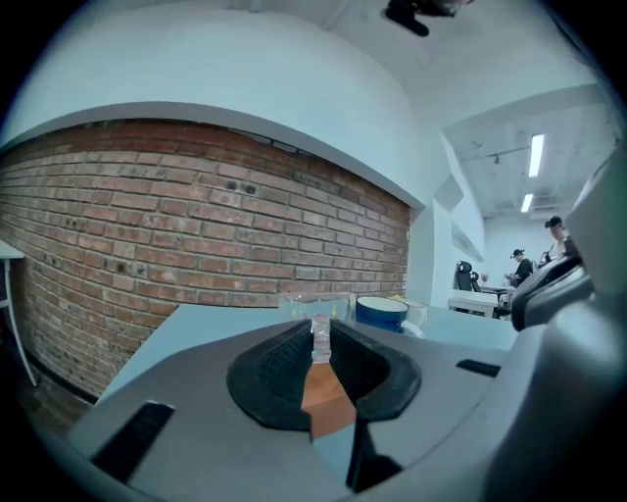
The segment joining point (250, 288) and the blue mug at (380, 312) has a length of 475 mm.
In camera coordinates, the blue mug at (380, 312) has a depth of 160 mm.
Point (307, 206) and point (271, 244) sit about 222 mm from each other.
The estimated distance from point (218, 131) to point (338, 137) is 493 mm.
